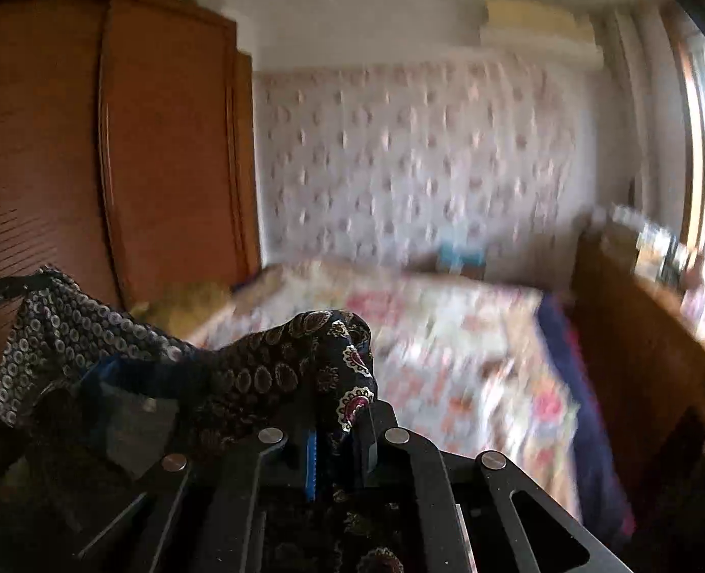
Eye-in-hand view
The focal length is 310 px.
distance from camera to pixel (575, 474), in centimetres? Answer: Pixel (575, 474) sits about 51.0 centimetres away.
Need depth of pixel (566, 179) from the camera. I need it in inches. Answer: 63.9 inches.
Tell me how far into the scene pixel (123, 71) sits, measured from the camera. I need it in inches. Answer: Depth: 25.6 inches.
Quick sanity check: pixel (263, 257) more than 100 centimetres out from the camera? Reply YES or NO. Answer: YES
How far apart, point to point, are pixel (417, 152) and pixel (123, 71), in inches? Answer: Looks like 66.8 inches.
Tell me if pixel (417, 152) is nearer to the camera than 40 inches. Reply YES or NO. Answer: NO
